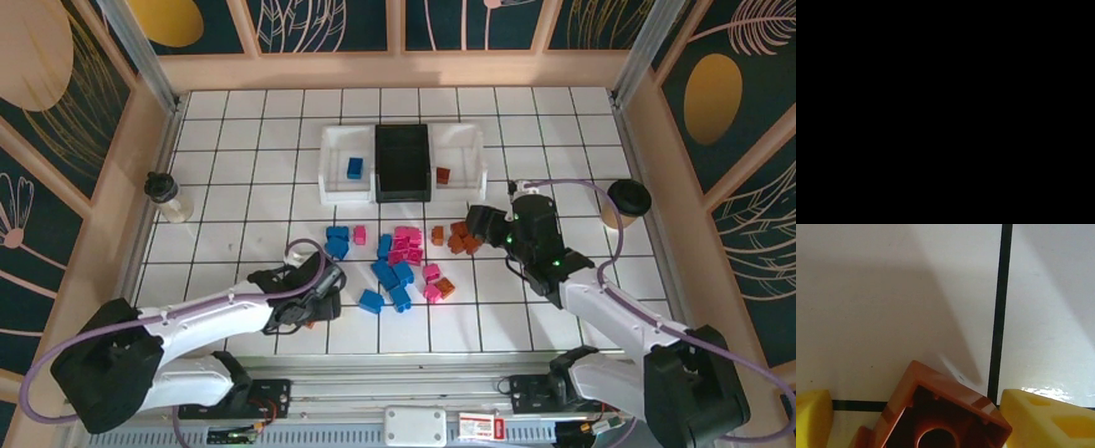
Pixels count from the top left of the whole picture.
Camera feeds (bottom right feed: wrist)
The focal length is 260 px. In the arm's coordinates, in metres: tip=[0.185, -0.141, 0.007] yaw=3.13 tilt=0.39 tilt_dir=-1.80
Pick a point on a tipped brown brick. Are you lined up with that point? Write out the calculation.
Tipped brown brick: at (935, 424)
Going straight down, the gripper lands at: (915, 401)
Gap right in the picture ≈ 0.004 m
Gap up in the picture ≈ 0.002 m
Picture right, in the arm's axes = (cos(yaw), sin(yaw)) = (cos(3.13), sin(3.13)) = (-1.000, 0.012)
Picture up, in the arm's axes = (-sin(yaw), cos(yaw)) = (-0.012, -1.000)
Move = gap right × picture right + gap up × picture up = 0.004 × (-1.000, 0.012) + 0.002 × (-0.012, -1.000) = (-0.004, -0.002) m
Target = tip + move = (0.185, -0.141) + (-0.004, -0.002) = (0.181, -0.143) m
Distance to move = √((-0.004)² + (-0.002)²) = 0.004 m
Lined up (within 0.02 m)? 0.004 < 0.02, so yes
